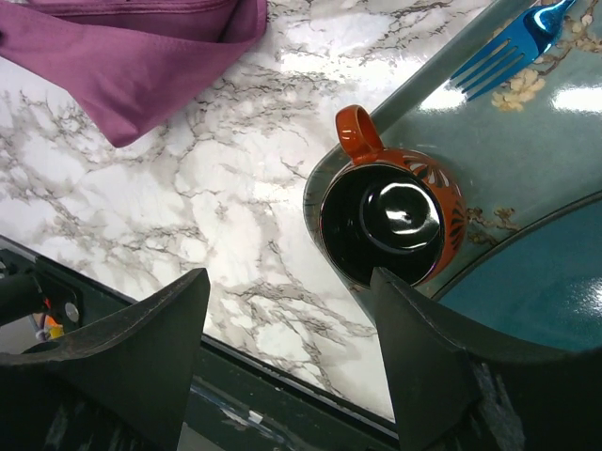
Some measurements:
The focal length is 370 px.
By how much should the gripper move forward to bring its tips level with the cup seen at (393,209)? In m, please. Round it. 0.08m
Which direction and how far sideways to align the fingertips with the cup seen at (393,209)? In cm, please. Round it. Right: 6cm
